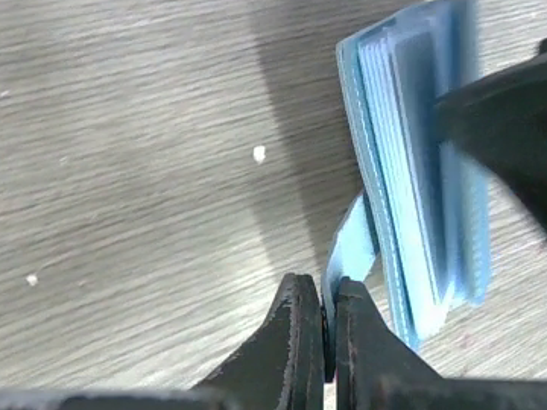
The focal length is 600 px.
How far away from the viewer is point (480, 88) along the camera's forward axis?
0.488 ft

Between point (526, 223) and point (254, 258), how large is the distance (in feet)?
0.439

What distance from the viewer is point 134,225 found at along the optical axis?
0.192 m

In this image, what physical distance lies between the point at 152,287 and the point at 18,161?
5.5 cm

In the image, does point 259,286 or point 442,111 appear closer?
point 442,111

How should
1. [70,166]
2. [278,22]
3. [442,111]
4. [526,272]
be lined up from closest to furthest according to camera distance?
[442,111] < [70,166] < [278,22] < [526,272]

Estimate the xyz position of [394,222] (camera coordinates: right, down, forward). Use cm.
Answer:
(3.5, 0.5, 17.0)

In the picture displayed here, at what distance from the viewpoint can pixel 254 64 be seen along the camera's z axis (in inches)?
7.94

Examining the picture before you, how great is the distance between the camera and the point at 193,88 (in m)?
0.195

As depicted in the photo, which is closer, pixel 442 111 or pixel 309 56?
pixel 442 111

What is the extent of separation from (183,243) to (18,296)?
50 millimetres

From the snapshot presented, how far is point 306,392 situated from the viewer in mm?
82

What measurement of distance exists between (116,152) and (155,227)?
2.6cm

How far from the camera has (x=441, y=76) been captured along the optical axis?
176mm

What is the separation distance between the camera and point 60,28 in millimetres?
177

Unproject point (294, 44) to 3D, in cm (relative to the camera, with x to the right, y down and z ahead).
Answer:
(0.7, -5.5, 20.6)

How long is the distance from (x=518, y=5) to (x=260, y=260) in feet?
0.505

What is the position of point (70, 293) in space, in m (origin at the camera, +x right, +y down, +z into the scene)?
(-0.061, 0.027, 0.187)

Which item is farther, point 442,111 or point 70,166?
point 70,166

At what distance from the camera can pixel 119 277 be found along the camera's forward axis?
0.632 ft

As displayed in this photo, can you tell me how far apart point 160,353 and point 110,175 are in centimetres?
6.1

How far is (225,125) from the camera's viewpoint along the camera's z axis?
20.0cm

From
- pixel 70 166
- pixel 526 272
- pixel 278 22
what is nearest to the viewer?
pixel 70 166
